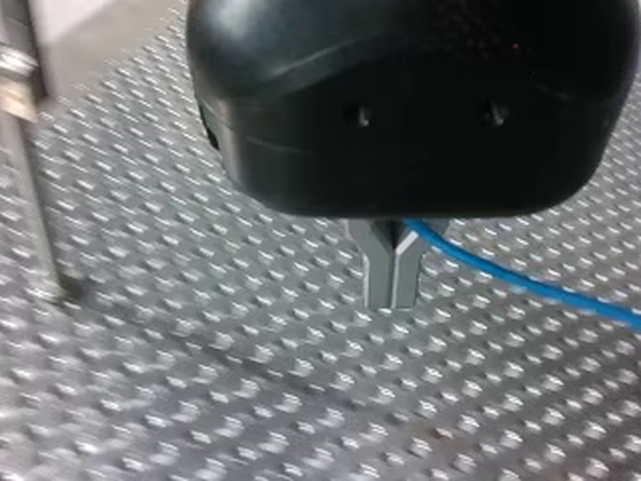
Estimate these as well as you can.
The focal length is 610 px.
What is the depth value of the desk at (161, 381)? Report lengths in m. 0.273 m
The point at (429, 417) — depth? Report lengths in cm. 28.0 cm
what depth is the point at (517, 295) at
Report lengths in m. 0.346 m
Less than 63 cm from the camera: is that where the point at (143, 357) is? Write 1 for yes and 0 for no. 1
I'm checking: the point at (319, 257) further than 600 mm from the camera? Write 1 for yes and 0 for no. 0
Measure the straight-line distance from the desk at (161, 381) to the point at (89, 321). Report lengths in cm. 4.8 cm
